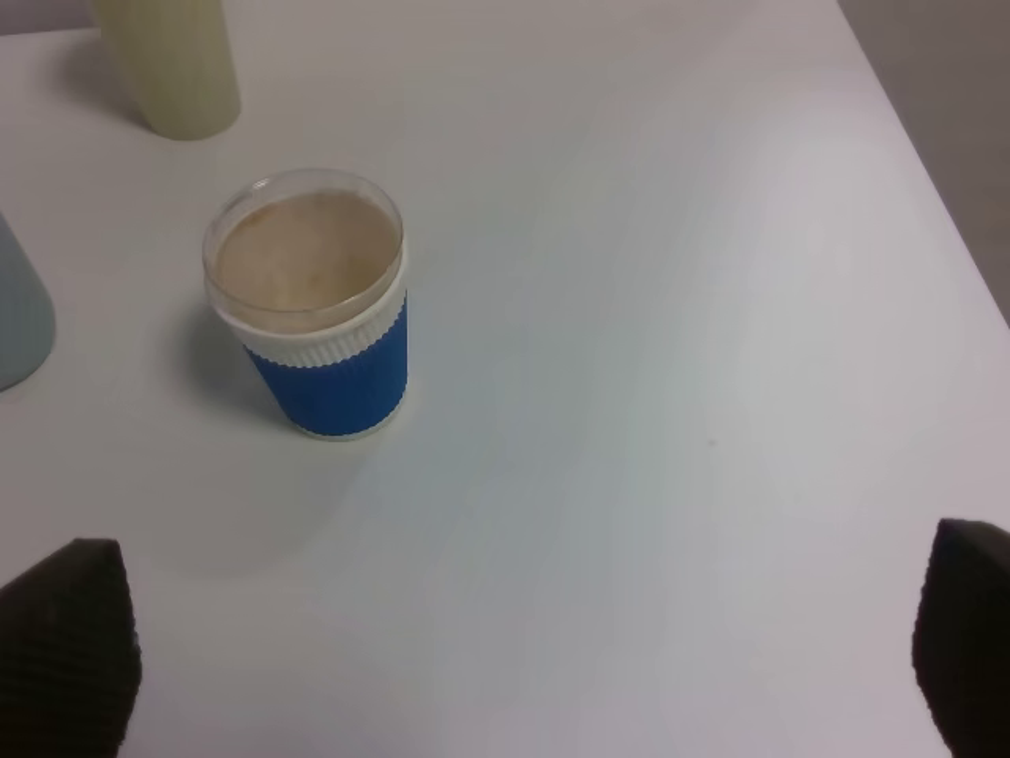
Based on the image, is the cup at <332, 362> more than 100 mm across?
nope
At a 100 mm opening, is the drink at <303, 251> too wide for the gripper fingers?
nope
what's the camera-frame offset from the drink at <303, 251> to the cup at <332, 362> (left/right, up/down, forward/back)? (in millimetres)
15 right, 43 down, 22 back
